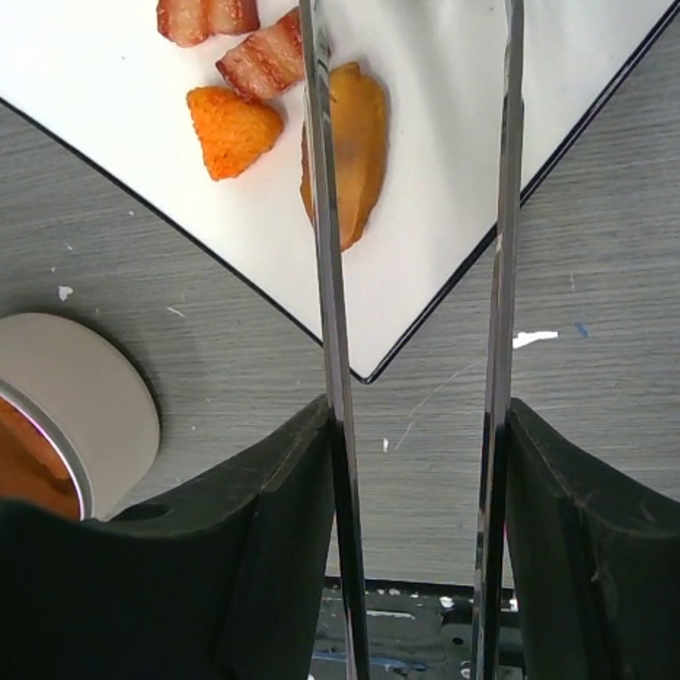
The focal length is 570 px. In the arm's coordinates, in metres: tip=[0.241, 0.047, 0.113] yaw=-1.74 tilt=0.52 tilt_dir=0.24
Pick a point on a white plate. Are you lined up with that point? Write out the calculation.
White plate: pixel (72, 53)
Going straight down, the gripper lands at: (477, 285)
Gap right in the picture ≈ -0.160 m
Gap up in the picture ≈ 0.090 m
Picture right, in the arm's axes = (cos(yaw), sin(yaw)) = (cos(-1.74), sin(-1.74)) = (-0.168, -0.986)
Picture up, in the arm's axes = (-sin(yaw), cos(yaw)) = (0.986, -0.168)
Move = gap right * picture right + gap up * picture up = -0.160 * (-0.168, -0.986) + 0.090 * (0.986, -0.168) = (0.116, 0.143) m
New position = tip + move = (0.241, 0.047) + (0.116, 0.143) = (0.357, 0.190) m
Length of the move = sqrt(0.116^2 + 0.143^2) = 0.184 m
Lined up (within 0.02 m)? 0.184 >= 0.02, so no
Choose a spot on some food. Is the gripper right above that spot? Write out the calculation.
Food: pixel (236, 130)
Going straight down, the gripper lands at: (477, 285)
Gap right in the picture ≈ -0.088 m
Gap up in the picture ≈ 0.063 m
Picture right, in the arm's axes = (cos(yaw), sin(yaw)) = (cos(-1.74), sin(-1.74)) = (-0.168, -0.986)
Picture up, in the arm's axes = (-sin(yaw), cos(yaw)) = (0.986, -0.168)
Move = gap right * picture right + gap up * picture up = -0.088 * (-0.168, -0.986) + 0.063 * (0.986, -0.168) = (0.077, 0.076) m
New position = tip + move = (0.241, 0.047) + (0.077, 0.076) = (0.318, 0.123) m
Length of the move = sqrt(0.077^2 + 0.076^2) = 0.108 m
Lined up (within 0.02 m)? 0.108 >= 0.02, so no
